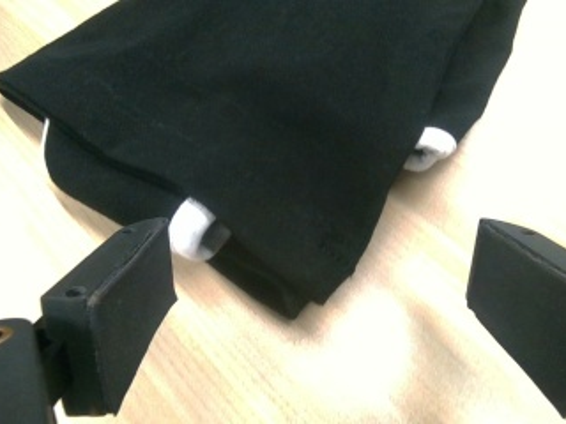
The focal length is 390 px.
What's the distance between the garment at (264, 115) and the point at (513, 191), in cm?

9.9 cm

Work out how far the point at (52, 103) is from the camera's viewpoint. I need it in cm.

15.7 cm

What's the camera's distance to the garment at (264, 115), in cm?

14.9 cm

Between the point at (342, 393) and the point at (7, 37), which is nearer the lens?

the point at (342, 393)

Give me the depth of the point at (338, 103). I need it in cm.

14.4 cm

